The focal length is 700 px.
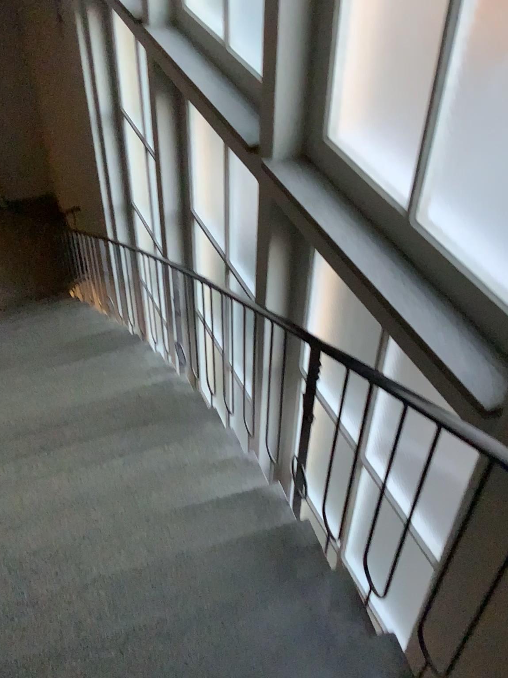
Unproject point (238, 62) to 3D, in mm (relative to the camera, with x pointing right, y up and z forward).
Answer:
(-79, 1391, 3554)

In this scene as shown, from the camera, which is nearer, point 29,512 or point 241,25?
point 29,512

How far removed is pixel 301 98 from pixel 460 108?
0.87 meters

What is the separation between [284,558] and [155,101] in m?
3.07

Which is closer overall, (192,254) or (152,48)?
(152,48)

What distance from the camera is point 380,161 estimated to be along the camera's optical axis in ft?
8.42

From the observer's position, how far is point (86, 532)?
9.55ft

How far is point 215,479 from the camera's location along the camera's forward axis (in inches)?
128

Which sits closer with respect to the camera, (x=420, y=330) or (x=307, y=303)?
(x=420, y=330)

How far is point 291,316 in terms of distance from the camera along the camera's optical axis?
11.1 ft

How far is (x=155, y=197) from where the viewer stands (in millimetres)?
4861

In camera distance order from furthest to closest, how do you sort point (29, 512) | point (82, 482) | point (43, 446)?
point (43, 446), point (82, 482), point (29, 512)

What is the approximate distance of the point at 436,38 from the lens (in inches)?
81.8

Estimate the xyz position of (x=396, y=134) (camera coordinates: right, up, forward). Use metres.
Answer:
(0.49, 0.69, 2.39)

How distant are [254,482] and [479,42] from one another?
2022 mm

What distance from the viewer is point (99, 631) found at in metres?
2.25

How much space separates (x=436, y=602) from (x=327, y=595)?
36 centimetres

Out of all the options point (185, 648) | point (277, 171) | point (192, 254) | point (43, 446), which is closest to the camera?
point (185, 648)

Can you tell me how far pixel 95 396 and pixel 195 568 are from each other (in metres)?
2.32

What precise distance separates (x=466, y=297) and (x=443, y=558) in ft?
2.72

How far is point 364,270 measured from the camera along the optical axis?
97.2 inches

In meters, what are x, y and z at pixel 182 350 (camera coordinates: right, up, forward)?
(-0.49, -0.08, 4.79)

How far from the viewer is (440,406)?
2188 millimetres
